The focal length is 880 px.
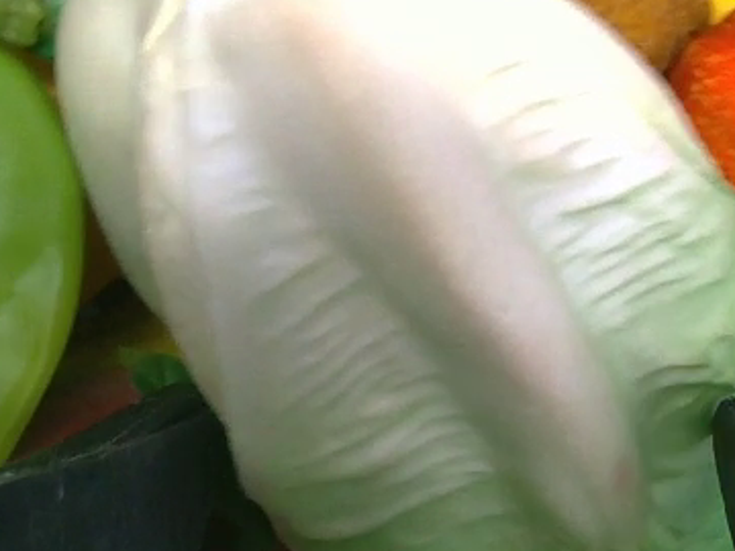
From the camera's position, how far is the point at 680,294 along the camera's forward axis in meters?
0.12

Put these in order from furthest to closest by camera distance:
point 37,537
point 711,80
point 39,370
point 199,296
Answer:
1. point 711,80
2. point 39,370
3. point 199,296
4. point 37,537

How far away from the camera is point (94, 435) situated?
118mm

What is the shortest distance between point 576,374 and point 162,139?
60 millimetres

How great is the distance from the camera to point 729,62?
0.17m

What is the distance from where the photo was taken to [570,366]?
11.5 centimetres

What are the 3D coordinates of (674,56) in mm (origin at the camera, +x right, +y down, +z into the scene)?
(68, -49, 188)

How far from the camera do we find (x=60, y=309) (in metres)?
0.14

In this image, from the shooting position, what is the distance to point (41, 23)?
5.28 inches

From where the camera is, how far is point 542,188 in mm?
111

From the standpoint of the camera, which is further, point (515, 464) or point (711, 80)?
point (711, 80)

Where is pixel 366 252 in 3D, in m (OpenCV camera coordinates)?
(0.000, -0.003, 0.109)

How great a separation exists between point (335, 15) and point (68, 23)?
0.04 metres

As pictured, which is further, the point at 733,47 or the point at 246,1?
the point at 733,47

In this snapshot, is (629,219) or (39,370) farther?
(39,370)

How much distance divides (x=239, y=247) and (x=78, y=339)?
0.183ft

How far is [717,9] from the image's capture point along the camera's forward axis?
0.22 metres

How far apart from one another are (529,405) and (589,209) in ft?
0.09

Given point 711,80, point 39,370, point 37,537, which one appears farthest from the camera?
point 711,80

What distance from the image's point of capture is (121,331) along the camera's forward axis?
15.5 centimetres

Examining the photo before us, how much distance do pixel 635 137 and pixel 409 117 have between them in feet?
0.11

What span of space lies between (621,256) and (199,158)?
5.6 centimetres

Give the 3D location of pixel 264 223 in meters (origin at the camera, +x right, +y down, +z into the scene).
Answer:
(-0.012, -0.006, 0.109)
